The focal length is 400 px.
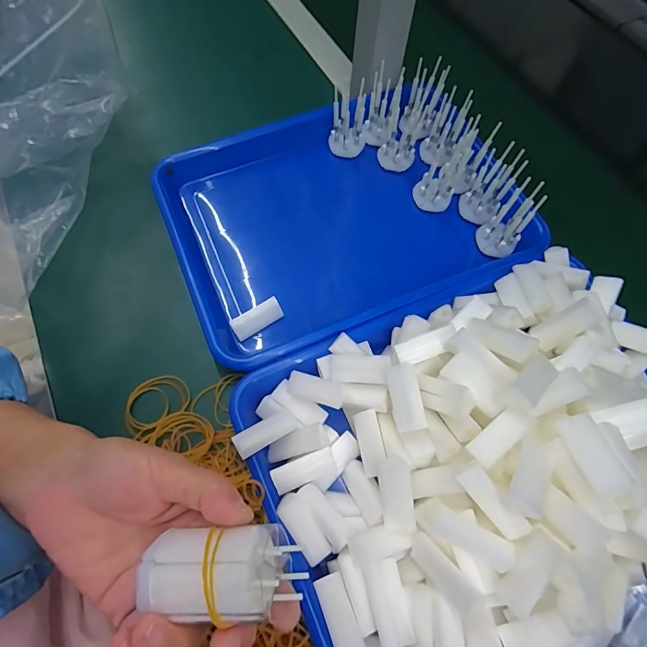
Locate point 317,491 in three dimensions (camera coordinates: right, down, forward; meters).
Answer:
(-0.004, 0.120, 0.286)

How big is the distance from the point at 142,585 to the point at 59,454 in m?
0.092

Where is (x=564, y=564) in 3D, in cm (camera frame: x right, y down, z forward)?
(12.6, 12.6, 21.1)

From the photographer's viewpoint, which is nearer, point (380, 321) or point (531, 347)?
point (531, 347)

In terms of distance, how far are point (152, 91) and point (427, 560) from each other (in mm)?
589

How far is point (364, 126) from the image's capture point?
0.447 m

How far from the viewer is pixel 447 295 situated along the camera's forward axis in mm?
347

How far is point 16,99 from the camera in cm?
38.7

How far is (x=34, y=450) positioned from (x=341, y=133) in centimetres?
39.3

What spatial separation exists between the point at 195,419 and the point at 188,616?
163 mm

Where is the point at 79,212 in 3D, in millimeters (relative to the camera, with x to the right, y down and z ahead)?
(-247, -112, 407)

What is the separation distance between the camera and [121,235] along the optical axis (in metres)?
0.402

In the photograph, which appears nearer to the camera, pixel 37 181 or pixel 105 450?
pixel 105 450

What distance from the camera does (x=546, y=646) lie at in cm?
22.4

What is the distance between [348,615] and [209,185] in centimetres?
40.5

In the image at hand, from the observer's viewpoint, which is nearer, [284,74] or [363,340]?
[363,340]

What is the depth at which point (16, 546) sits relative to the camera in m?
0.206

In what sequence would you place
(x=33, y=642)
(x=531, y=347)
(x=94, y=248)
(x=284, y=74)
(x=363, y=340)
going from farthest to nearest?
(x=284, y=74) > (x=94, y=248) > (x=363, y=340) > (x=531, y=347) > (x=33, y=642)

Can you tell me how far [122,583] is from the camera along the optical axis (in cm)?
20.5

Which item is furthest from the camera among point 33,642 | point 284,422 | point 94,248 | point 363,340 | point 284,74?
point 284,74

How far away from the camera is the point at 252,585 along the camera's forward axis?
6.81 inches

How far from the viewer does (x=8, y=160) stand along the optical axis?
0.416 metres

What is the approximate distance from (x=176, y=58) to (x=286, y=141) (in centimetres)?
27.8
